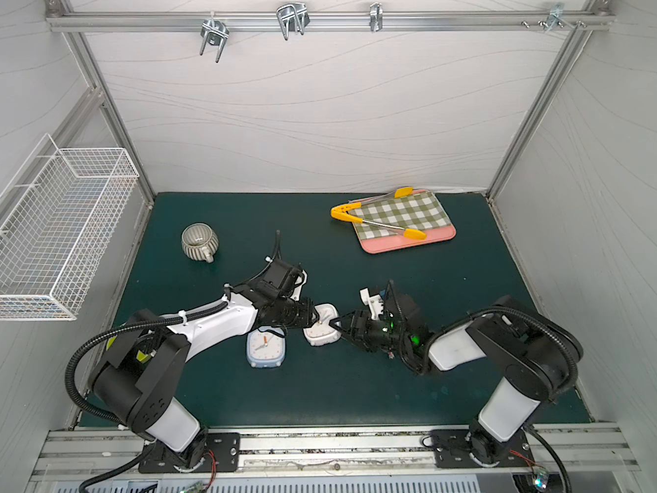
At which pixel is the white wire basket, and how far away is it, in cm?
(39, 248), 69.6 cm
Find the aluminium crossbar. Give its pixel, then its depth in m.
(299, 19), 0.757 m
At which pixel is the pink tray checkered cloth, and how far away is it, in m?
(388, 223), 1.154 m
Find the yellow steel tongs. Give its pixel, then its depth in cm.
(339, 212), 115.1 cm
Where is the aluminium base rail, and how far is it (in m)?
(569, 449), 0.772 m
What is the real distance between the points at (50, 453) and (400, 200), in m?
1.122
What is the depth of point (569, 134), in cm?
92.5
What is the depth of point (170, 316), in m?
0.502
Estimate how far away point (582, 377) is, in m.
0.898
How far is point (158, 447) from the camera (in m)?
0.747
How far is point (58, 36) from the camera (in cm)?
82.7
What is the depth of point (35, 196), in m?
0.702
